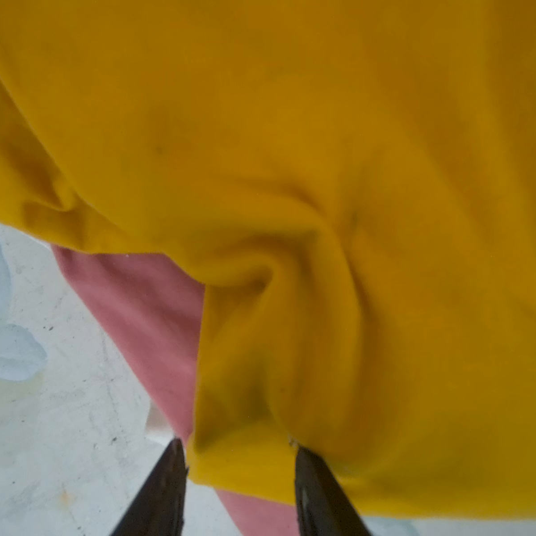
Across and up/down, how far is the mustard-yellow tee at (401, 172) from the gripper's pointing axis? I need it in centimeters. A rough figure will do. Move 5 centimeters right and 8 centimeters up.
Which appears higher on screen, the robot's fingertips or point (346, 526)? The robot's fingertips are higher in the frame.
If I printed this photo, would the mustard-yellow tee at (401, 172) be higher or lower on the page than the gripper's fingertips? The mustard-yellow tee at (401, 172) is higher in the photo.
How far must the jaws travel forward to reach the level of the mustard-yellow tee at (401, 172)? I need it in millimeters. That'd be 27 millimeters.
